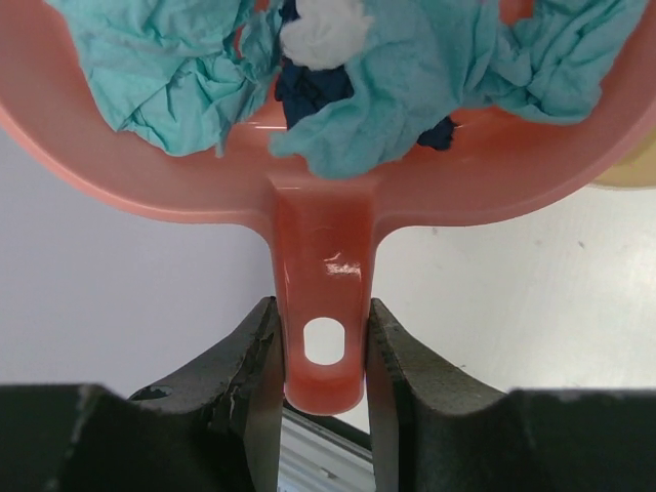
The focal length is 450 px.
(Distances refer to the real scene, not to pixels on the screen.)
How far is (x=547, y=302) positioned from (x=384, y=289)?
171 millimetres

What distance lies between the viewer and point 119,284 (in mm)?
385

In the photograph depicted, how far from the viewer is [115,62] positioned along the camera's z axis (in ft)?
0.308

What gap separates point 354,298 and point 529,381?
0.384 m

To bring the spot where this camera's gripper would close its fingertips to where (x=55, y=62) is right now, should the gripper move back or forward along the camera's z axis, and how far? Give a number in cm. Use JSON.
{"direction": "back", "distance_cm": 5.2}

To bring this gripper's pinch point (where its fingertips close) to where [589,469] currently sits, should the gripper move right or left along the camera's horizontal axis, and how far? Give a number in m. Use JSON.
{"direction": "right", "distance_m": 0.018}

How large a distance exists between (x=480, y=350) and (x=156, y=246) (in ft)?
1.093

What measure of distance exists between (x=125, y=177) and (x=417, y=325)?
0.427 metres

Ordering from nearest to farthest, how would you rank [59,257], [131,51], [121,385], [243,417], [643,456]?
[643,456] → [243,417] → [131,51] → [59,257] → [121,385]

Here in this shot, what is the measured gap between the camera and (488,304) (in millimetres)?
447

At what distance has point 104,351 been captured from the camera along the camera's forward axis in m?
0.398

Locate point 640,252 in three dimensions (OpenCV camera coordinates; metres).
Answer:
(0.266, 0.006, 0.373)

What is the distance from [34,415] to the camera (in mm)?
33

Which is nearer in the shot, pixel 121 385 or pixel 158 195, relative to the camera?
pixel 158 195

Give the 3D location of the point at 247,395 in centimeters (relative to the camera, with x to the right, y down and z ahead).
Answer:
(-1.3, 2.4, 7.1)

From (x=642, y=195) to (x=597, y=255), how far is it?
6.1cm

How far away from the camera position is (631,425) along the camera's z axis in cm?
3.2

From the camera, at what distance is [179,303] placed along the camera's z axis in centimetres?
43.7

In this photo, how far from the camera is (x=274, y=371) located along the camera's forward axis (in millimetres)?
101

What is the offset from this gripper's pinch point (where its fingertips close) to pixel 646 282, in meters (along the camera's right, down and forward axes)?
(0.271, 0.011, 0.223)

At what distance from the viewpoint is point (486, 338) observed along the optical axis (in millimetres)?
451

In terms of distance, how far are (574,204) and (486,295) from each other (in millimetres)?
119

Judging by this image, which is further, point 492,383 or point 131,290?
point 492,383

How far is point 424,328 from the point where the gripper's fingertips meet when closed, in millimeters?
361

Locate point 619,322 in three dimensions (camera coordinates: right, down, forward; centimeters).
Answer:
(25.7, 6.7, 38.6)

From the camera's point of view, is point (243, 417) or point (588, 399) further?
point (243, 417)

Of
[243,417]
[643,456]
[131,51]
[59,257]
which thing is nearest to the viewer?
[643,456]
